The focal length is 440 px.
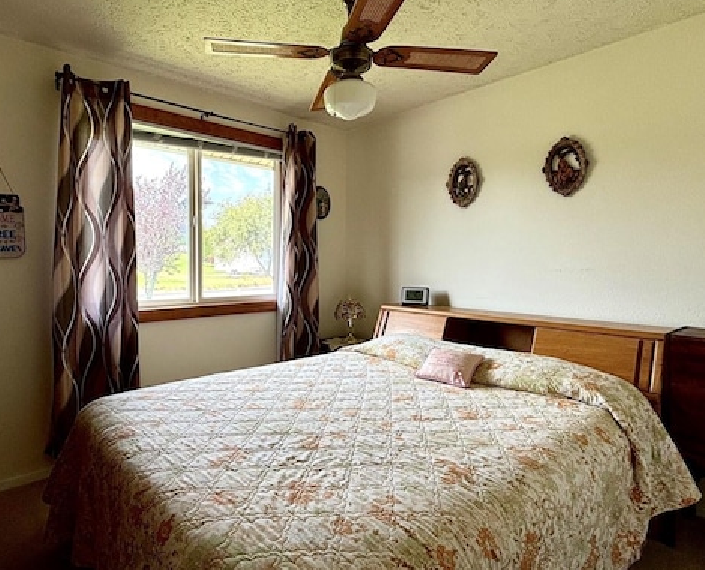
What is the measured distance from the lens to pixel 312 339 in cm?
360

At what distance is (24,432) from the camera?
95.9 inches

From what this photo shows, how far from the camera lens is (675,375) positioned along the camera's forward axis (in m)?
2.16

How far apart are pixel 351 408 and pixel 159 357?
1686 mm

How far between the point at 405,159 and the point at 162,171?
75.2 inches

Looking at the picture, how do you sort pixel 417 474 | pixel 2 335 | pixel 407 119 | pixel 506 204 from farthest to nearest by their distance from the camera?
pixel 407 119
pixel 506 204
pixel 2 335
pixel 417 474

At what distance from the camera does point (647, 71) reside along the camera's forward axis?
2474 mm

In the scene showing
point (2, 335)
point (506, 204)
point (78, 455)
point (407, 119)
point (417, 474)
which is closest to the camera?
point (417, 474)

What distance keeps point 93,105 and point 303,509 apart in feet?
8.17

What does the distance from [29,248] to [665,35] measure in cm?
364

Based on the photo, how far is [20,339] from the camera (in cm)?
239

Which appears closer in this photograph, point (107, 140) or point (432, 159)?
point (107, 140)

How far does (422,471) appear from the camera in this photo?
1349mm

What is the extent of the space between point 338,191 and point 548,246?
1.92 m

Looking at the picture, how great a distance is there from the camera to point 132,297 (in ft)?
8.60

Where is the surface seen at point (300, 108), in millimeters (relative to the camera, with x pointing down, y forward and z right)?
(-1420, 3495, -427)

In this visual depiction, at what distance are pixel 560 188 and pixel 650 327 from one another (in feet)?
3.06

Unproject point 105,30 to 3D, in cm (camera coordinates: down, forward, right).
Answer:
(-136, 223, -132)

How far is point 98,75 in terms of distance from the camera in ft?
8.45

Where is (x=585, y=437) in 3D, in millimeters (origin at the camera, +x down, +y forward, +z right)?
(555, 1711, 845)

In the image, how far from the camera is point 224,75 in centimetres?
285

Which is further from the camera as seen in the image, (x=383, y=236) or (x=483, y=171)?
(x=383, y=236)

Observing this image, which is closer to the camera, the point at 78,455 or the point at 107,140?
the point at 78,455
